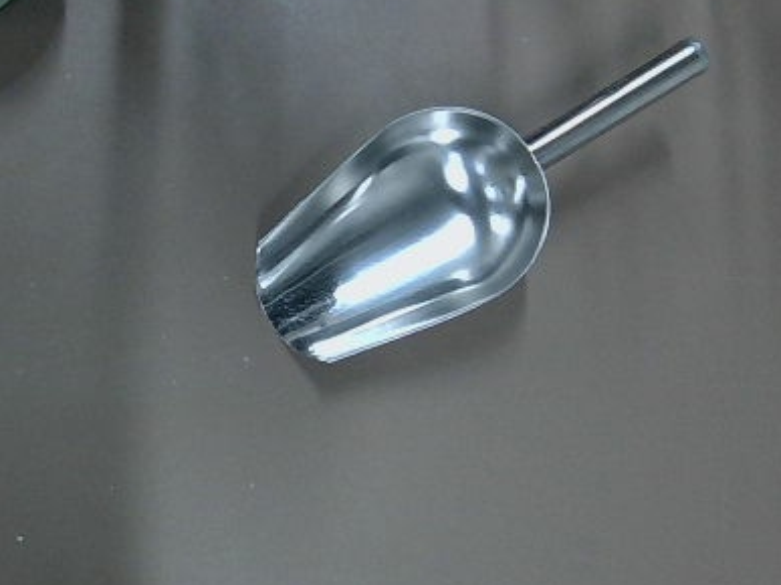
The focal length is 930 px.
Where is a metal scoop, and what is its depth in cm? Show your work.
Location: (428, 222)
Edge pixels: (260, 301), (630, 116)
Apparent size = √((630 - 260)² + (301 - 116)²) = 414 px
Actual size ≈ 19.9 cm
Depth = focal length × actual size / apparent size = 930 × 19.9 / 414 = 44.7 cm
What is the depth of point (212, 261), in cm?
48.0
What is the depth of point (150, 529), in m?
0.464
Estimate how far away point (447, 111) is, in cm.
44.9
